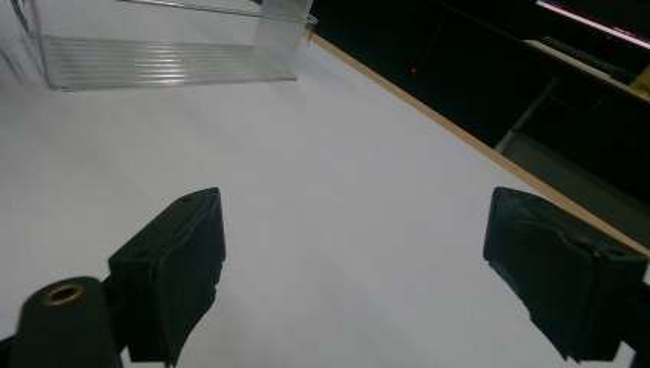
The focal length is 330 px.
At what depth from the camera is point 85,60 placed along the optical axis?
29.2cm

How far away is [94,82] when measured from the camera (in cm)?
27.4

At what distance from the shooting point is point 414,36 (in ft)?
5.71

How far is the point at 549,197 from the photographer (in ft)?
1.42

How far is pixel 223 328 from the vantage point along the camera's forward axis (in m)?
0.16

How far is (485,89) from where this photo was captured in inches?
61.76

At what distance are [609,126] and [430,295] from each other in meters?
1.69

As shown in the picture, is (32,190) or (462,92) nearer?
(32,190)

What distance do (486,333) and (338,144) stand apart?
0.658 feet

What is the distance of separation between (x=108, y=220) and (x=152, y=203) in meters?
0.03

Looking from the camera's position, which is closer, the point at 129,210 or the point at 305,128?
the point at 129,210

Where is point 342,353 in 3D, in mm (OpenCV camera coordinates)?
(9, 88, 171)

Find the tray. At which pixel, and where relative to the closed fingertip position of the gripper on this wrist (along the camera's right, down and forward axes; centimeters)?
[167, 54], offset (-17.5, -14.4, 23.9)

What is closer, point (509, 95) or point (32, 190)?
point (32, 190)

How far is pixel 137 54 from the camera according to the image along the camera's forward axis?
0.33 m

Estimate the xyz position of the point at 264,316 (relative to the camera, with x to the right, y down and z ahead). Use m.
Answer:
(-0.031, 0.069, 0.172)

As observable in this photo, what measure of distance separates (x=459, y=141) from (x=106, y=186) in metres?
0.40

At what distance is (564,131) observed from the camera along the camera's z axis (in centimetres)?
148.4
